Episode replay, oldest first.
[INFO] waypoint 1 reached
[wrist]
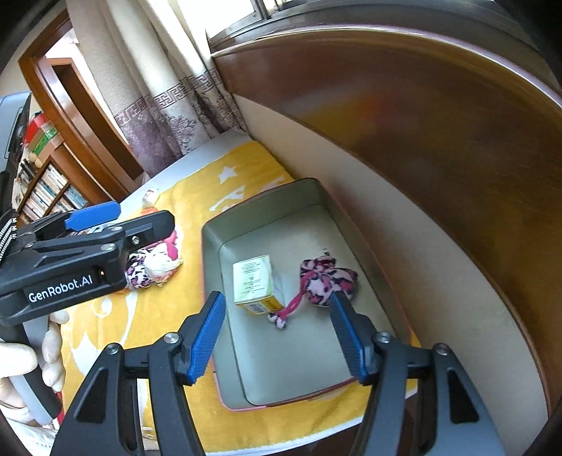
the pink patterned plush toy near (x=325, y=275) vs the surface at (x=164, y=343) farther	pink patterned plush toy near (x=325, y=275)
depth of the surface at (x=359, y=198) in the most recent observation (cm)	21.8
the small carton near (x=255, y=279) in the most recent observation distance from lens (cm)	22.6
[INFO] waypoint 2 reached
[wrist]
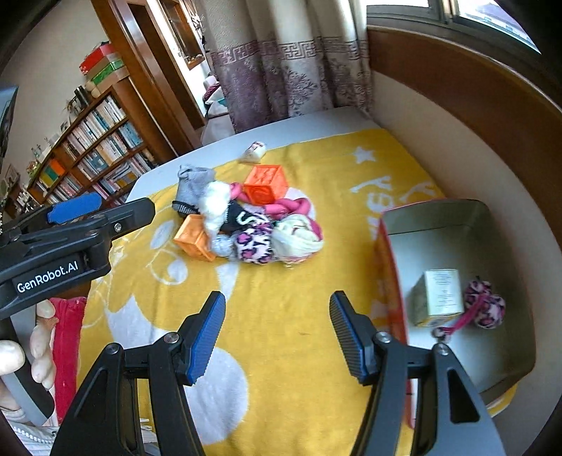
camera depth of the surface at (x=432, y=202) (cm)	21.5
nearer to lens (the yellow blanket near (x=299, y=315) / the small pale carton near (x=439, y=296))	small pale carton
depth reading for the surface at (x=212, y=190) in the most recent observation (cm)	25.9
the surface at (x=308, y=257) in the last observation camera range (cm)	28.7
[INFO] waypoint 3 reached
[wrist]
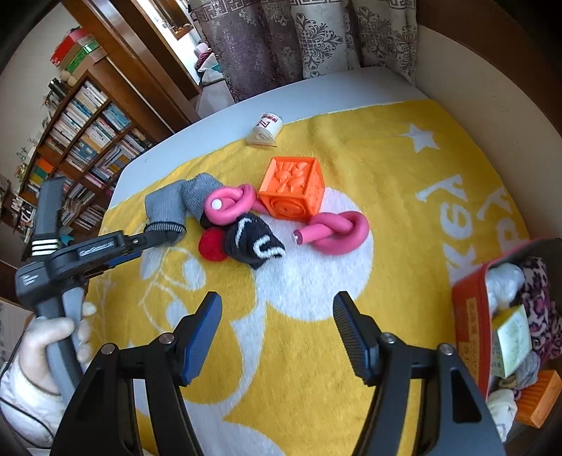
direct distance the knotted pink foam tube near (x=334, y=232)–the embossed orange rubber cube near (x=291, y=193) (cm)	5.5
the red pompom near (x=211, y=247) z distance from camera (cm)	22.3
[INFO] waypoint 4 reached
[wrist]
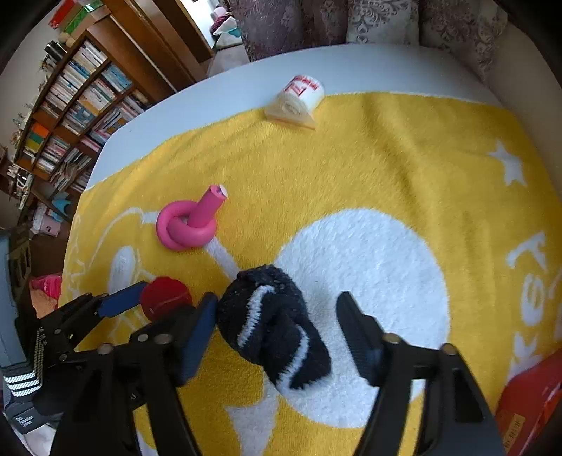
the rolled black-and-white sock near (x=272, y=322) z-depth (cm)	8.9
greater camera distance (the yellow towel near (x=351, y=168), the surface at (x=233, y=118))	surface at (x=233, y=118)
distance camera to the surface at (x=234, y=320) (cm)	9.4
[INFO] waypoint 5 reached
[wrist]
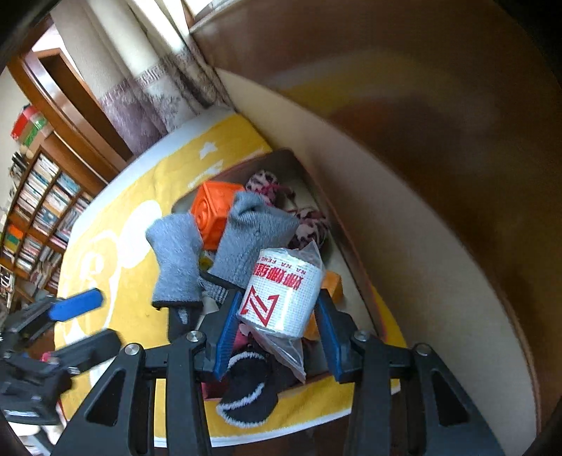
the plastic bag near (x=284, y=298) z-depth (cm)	9.5
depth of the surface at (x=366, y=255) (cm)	22.9
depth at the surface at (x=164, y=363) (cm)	6.5
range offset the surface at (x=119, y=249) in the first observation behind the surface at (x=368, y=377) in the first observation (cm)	2.2
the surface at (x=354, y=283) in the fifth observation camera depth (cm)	19.8
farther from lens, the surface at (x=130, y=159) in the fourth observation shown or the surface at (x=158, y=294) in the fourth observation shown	surface at (x=130, y=159) in the fourth observation shown
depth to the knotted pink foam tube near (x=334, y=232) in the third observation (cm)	20.6
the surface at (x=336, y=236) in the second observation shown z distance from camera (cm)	29.5
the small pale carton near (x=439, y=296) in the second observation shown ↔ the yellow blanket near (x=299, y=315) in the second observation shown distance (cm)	16.1
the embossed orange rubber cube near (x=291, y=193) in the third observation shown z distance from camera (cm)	20.1
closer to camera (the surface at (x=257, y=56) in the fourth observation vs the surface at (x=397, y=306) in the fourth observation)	surface at (x=397, y=306) in the fourth observation
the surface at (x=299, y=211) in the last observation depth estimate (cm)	21.4
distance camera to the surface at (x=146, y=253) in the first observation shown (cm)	35.0
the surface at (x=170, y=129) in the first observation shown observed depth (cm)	54.1
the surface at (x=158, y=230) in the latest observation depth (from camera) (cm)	16.0
